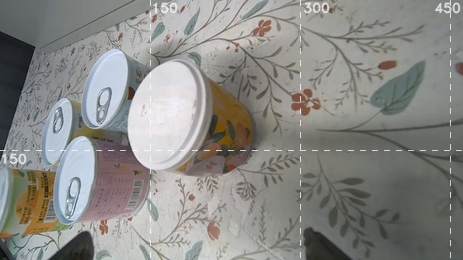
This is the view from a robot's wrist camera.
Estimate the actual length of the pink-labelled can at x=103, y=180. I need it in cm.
9.7 centimeters
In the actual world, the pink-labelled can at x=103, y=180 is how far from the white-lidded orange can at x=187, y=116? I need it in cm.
11.6 centimeters
